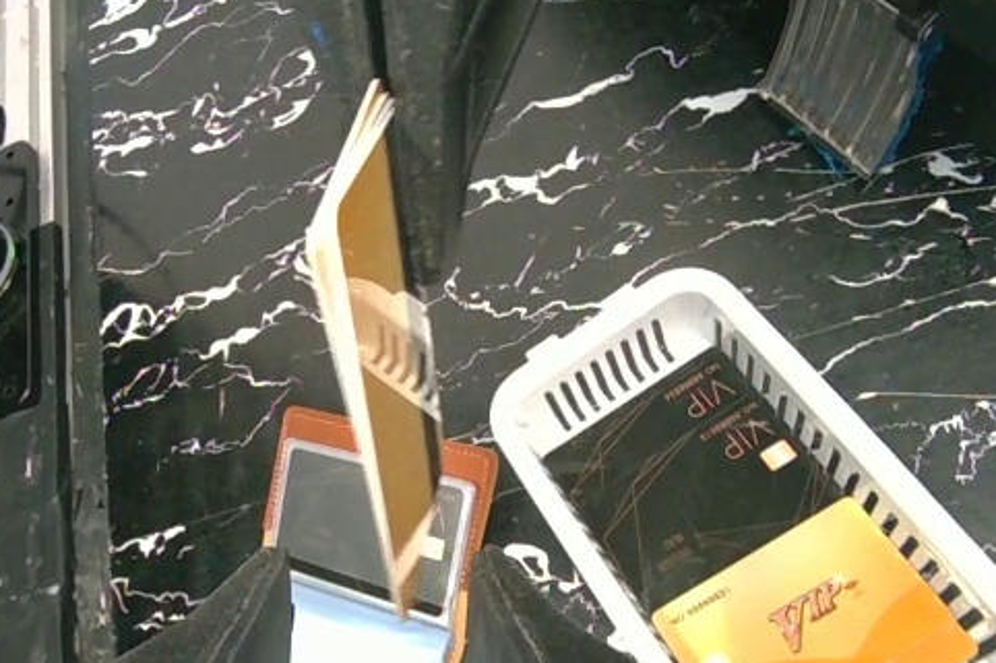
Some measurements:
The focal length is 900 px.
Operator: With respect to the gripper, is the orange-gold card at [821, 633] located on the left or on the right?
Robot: right
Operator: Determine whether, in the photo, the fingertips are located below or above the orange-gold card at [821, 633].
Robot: above
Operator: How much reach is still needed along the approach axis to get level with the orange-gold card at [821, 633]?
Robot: 6.8 cm
